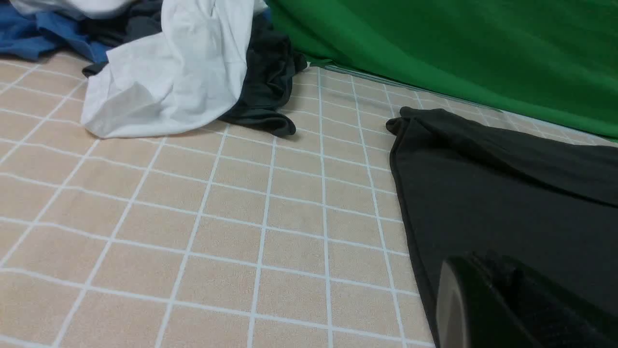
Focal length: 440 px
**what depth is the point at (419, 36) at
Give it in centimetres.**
63.2 cm

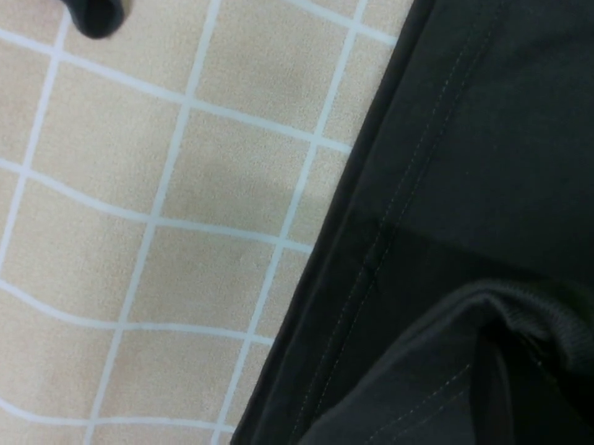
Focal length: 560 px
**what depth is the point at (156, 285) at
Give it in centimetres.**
20.0 cm

